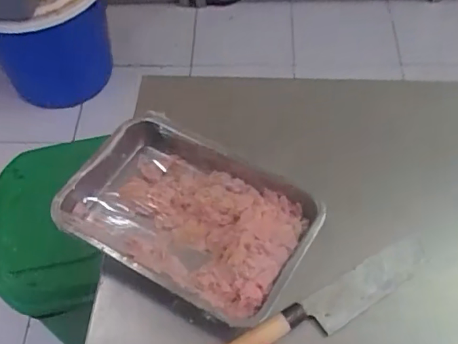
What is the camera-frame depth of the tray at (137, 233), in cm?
66.0
